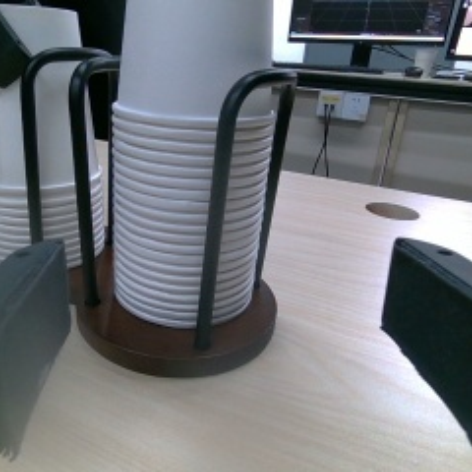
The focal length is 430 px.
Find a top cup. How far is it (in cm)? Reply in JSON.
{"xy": [197, 42], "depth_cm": 15.9}
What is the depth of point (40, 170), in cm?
22.6
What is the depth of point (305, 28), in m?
1.83
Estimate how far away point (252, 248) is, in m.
0.21
